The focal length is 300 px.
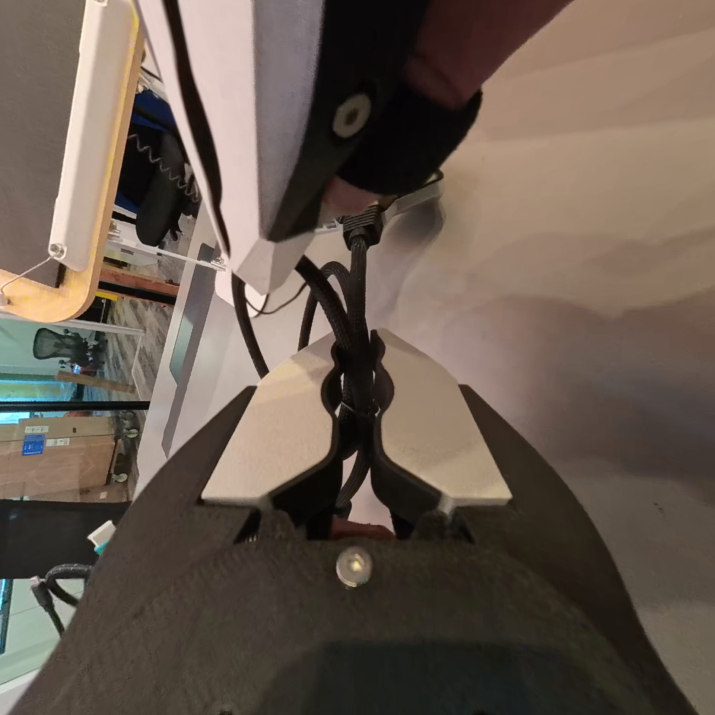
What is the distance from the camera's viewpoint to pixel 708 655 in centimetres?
11.0

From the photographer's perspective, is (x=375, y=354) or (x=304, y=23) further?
(x=375, y=354)

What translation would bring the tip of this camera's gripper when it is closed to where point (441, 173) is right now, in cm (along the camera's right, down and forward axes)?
(5.4, -10.8, 5.0)

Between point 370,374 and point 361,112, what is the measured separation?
0.09 m

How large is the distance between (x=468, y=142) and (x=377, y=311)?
0.13 metres

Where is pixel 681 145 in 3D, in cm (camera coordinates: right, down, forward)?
(14.0, -9.2, 12.9)

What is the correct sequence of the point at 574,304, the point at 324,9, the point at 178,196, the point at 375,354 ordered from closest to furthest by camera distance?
the point at 324,9
the point at 375,354
the point at 574,304
the point at 178,196

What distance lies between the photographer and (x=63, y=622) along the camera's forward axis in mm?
3636

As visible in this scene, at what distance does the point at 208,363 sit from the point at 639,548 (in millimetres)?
490

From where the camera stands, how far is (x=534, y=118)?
0.17m

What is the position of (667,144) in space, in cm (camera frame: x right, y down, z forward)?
(13.7, -9.4, 13.2)

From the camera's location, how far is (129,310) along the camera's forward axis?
4.45 meters

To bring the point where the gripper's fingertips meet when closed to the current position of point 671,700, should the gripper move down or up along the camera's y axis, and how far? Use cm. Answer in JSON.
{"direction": "down", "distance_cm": 5.6}

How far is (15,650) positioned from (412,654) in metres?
5.84

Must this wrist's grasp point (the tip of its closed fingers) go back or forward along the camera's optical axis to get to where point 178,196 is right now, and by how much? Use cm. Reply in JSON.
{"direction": "forward", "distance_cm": 127.2}

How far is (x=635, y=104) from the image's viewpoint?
141mm

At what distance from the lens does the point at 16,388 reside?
424.3 centimetres

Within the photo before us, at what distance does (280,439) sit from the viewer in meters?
0.08

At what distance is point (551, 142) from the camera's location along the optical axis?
0.539 feet

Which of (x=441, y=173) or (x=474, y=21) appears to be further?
(x=441, y=173)

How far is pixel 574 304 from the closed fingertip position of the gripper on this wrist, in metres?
0.11

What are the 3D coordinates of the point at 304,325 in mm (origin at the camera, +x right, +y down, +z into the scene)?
(-41, -25, 231)

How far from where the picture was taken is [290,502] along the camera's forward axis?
6.6 cm

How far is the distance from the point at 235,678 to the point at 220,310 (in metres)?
0.47

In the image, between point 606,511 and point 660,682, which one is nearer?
point 660,682

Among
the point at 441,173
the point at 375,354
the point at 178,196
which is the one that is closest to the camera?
the point at 375,354

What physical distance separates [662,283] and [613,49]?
0.12 metres
